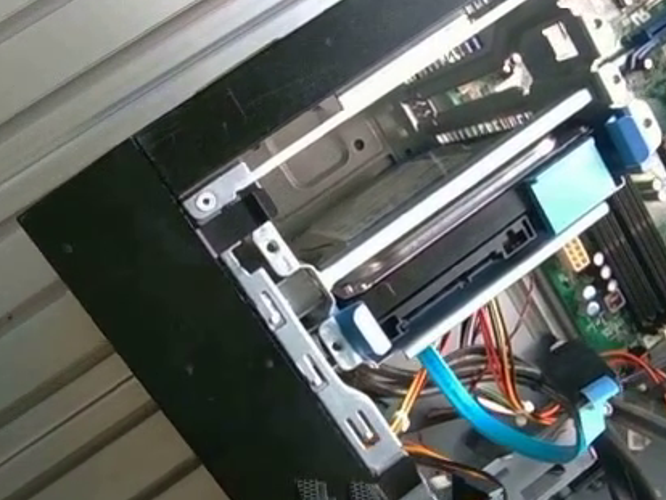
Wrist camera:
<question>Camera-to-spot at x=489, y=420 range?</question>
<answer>24.8 cm</answer>
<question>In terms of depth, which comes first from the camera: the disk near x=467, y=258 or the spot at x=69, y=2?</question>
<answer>the disk near x=467, y=258</answer>
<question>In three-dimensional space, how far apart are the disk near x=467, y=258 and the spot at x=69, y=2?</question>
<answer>24.1 cm</answer>
